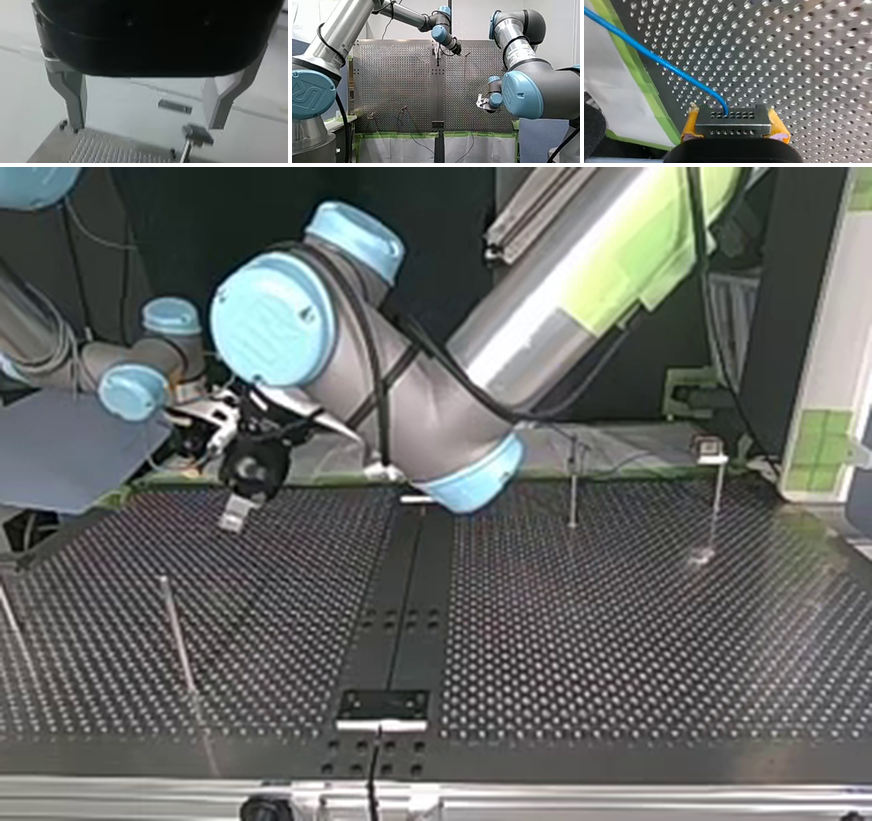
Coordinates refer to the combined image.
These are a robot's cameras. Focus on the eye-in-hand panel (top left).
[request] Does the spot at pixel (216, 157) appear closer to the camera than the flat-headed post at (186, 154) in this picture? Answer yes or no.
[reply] no
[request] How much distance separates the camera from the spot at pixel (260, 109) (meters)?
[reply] I'd estimate 1.245 meters.
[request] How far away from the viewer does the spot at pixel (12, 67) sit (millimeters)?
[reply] It's roughly 1183 millimeters from the lens.
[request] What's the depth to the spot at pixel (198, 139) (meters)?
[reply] Looks like 0.544 meters.
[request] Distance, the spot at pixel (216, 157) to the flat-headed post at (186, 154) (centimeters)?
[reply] Around 68.7 centimeters, point to point.
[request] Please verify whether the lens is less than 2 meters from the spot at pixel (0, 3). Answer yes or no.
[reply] yes
